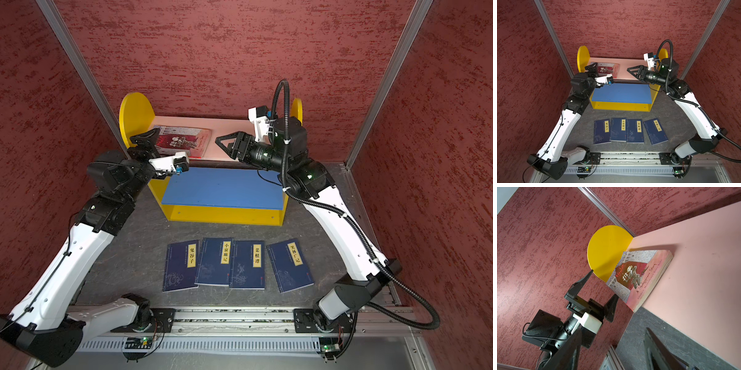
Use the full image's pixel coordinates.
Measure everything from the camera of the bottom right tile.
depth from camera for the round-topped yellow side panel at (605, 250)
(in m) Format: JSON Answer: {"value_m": 0.372}
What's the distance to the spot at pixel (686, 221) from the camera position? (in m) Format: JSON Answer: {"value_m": 0.229}
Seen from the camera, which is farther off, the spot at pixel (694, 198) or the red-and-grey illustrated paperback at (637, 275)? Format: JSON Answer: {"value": "spot at pixel (694, 198)"}
